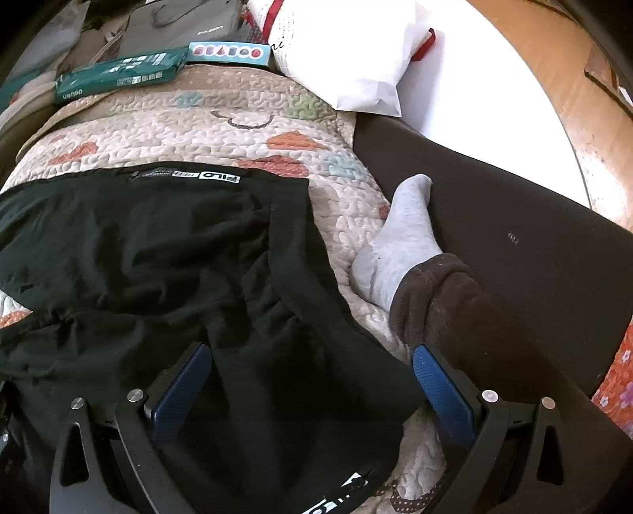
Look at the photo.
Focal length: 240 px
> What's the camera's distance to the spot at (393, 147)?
37.8 centimetres
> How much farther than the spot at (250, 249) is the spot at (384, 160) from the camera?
19.9 centimetres
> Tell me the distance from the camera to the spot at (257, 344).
15.2 centimetres
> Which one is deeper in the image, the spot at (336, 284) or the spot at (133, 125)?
the spot at (133, 125)
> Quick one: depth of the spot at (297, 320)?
17.2 centimetres
